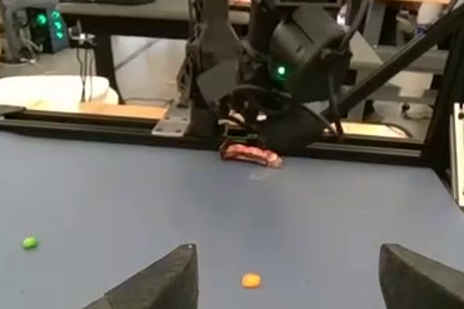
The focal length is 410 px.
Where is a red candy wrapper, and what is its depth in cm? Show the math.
Position in the image: (234, 151)
Opposite edges: (221, 149), (281, 159)
Size in the image = sqrt((281 - 221)^2 + (159 - 149)^2) = 61 px
Actual size ≈ 9.1 cm
Distance = focal length * actual size / size in the image = 410 * 9.1 / 61 = 61.2 cm
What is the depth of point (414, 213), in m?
0.514
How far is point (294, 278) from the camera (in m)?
0.395
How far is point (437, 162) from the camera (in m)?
0.622
